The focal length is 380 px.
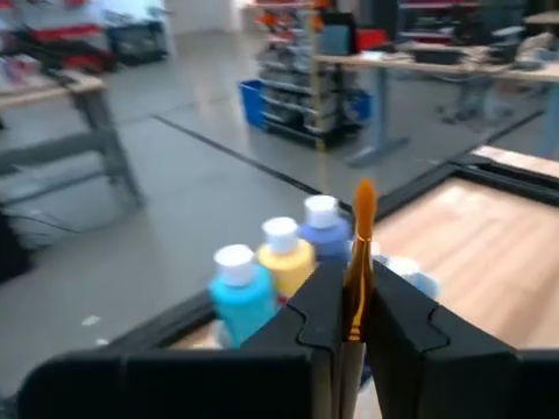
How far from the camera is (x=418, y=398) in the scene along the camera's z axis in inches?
2.28

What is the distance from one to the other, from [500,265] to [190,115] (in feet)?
14.53

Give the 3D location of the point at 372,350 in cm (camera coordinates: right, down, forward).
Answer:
(2.2, 3.3, 8.7)

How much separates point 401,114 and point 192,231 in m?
2.50

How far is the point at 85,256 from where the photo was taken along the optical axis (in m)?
2.21

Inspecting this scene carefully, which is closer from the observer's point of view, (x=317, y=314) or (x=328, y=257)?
(x=317, y=314)

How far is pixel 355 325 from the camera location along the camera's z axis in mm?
87

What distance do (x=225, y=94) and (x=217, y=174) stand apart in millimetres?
2504

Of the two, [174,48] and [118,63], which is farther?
[174,48]

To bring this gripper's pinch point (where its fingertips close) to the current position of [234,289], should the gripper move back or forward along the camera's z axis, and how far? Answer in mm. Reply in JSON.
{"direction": "forward", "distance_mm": 192}

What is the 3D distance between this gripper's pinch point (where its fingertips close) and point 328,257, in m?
0.25

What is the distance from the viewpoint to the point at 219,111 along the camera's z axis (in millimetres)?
4558

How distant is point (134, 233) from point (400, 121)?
2562 mm

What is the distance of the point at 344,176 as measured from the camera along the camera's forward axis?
2693 mm

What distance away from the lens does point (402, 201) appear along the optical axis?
25.21 inches

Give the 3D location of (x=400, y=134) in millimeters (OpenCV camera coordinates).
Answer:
(1083, -674, 3293)

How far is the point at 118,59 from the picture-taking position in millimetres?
5727

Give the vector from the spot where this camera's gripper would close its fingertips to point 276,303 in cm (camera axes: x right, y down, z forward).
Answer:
(-2.3, 6.2, 22.3)

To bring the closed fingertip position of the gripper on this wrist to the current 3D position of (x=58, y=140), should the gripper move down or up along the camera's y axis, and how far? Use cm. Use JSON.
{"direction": "up", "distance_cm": 41.8}

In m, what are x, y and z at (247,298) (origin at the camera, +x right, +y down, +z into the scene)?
(-0.024, 0.069, 0.296)

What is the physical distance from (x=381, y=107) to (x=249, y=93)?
4.843ft

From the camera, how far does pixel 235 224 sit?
2309 mm

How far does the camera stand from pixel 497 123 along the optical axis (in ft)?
10.46

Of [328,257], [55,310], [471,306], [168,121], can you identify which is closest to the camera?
[328,257]

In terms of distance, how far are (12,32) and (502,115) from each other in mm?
3802

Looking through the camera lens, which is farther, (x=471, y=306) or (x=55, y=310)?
(x=55, y=310)

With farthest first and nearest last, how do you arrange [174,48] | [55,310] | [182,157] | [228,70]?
1. [174,48]
2. [228,70]
3. [182,157]
4. [55,310]
